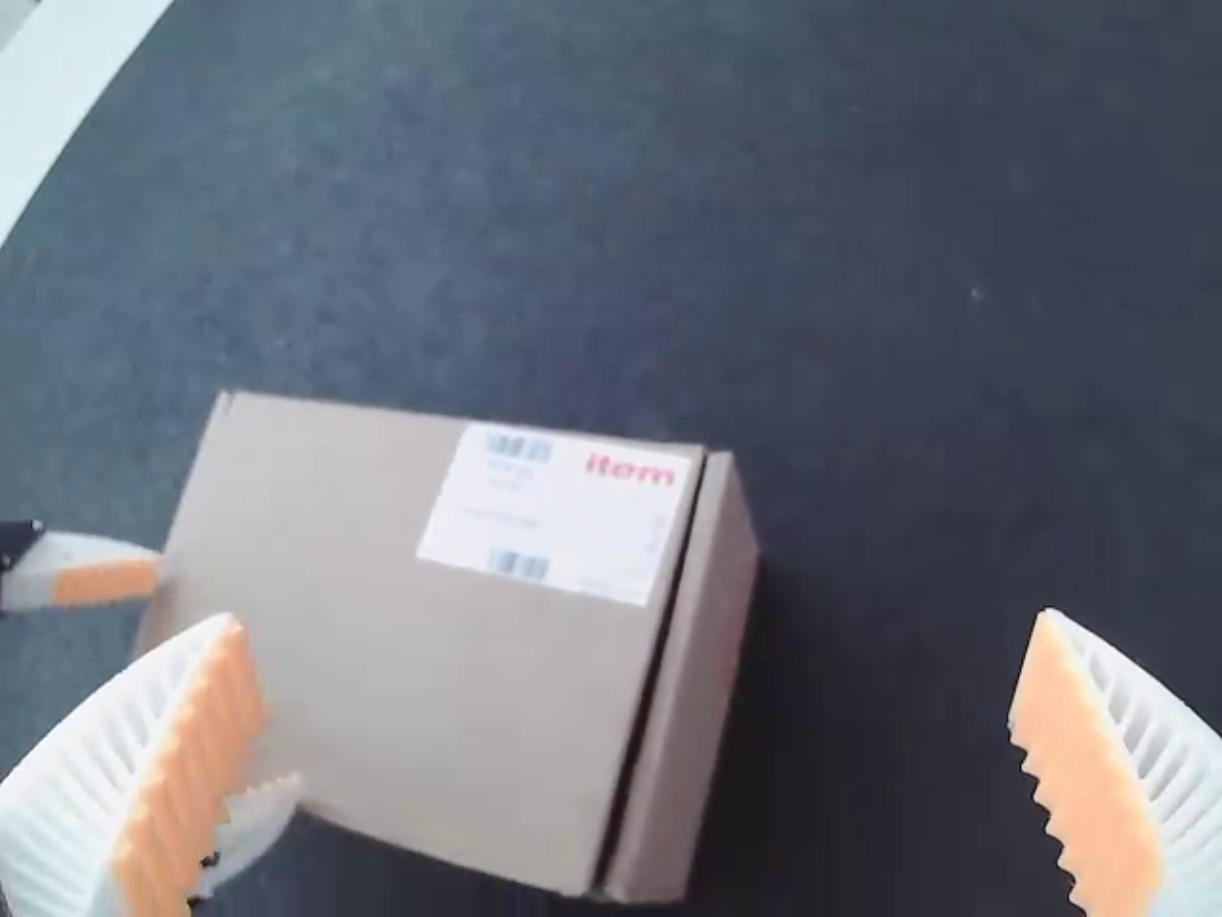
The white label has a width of 4.4 centimetres.
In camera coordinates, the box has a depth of 28.3 centimetres.
